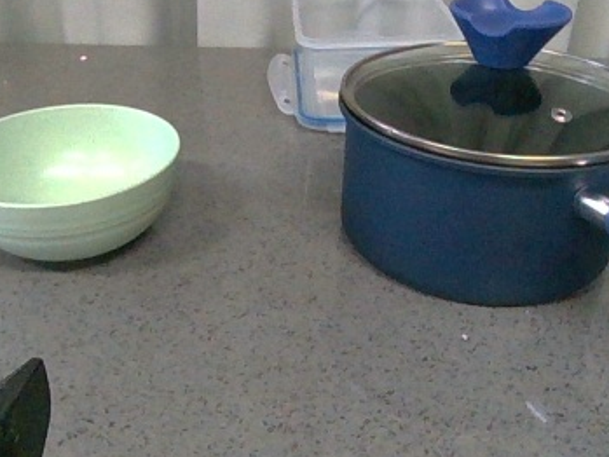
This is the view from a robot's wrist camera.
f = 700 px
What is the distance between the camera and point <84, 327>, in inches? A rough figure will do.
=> 13 in, roughly.
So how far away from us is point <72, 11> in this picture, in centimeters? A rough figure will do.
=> Estimated at 73 cm.
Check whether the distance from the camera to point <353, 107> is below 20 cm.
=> no
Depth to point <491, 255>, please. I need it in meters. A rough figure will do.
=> Its depth is about 0.34 m.
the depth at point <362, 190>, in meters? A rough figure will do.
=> About 0.38 m.
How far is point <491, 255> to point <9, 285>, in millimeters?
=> Around 252 mm, point to point.
